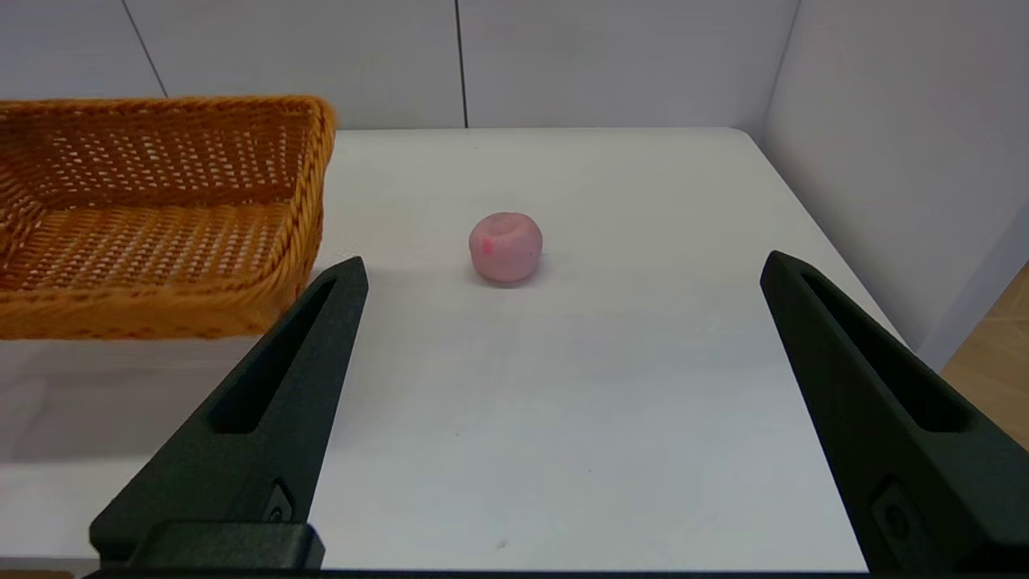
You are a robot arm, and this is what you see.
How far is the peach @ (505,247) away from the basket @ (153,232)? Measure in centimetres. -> 28.1 cm
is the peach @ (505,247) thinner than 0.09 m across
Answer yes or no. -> yes
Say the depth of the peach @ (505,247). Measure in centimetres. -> 40.1 cm
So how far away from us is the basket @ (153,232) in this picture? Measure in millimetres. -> 410 mm
